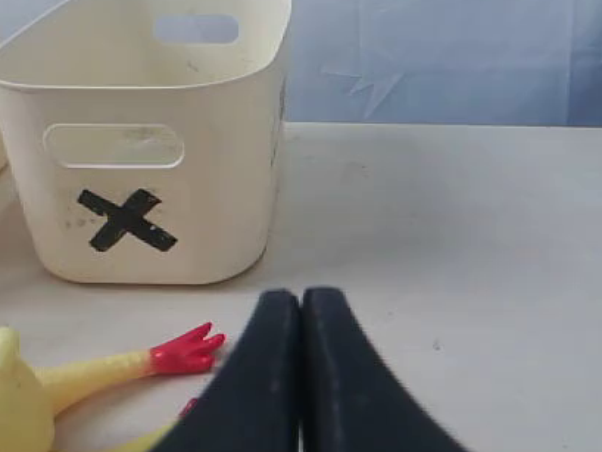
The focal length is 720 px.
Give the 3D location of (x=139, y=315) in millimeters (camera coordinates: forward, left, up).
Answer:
(457, 100, -55)

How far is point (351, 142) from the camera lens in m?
0.66

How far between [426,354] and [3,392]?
0.731ft

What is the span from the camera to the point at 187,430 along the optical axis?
3.13 inches

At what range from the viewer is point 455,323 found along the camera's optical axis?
44.4 cm

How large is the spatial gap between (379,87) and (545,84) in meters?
0.18

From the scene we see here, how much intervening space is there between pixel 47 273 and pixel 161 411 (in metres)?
0.16

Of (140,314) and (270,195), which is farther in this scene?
(270,195)

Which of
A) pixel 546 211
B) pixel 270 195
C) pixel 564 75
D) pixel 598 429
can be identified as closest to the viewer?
pixel 598 429

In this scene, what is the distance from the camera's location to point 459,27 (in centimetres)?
75.1

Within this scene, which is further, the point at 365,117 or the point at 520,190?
the point at 365,117

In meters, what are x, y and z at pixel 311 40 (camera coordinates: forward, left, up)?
(0.784, -0.011, 0.204)

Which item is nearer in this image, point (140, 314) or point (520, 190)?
point (140, 314)

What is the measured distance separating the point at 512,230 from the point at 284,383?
465mm

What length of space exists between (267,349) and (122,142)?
1.911 feet

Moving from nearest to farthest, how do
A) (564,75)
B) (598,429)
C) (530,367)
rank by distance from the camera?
(598,429) < (530,367) < (564,75)

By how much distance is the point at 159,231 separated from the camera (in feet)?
1.48

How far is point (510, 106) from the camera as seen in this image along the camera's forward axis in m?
0.80

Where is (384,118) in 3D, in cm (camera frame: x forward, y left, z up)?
(82.4, -9.7, 12.3)

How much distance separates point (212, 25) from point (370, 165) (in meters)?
0.22

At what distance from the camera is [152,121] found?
403 millimetres

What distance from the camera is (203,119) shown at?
1.324ft

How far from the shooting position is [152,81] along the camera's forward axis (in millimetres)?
646
